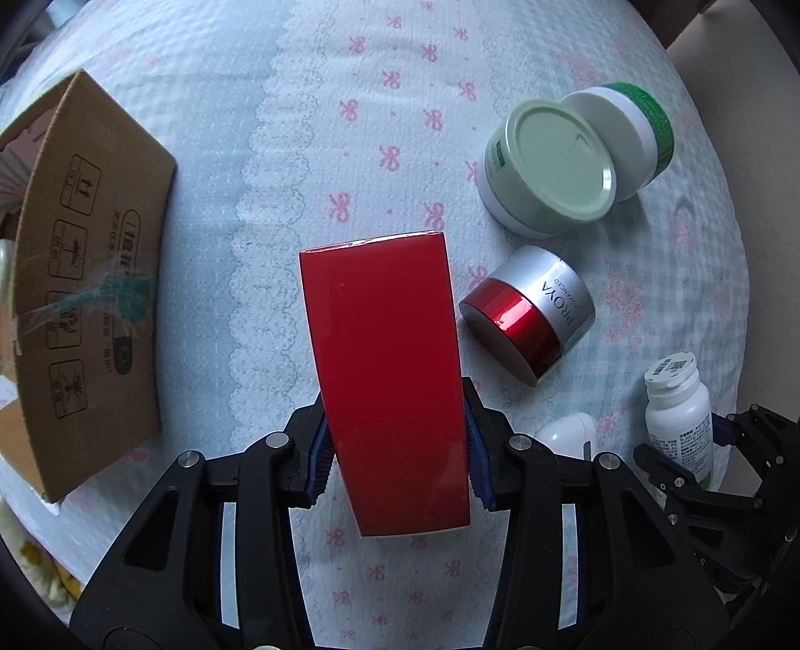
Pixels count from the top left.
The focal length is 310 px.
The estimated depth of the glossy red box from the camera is 0.081m.
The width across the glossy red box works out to 0.040m.
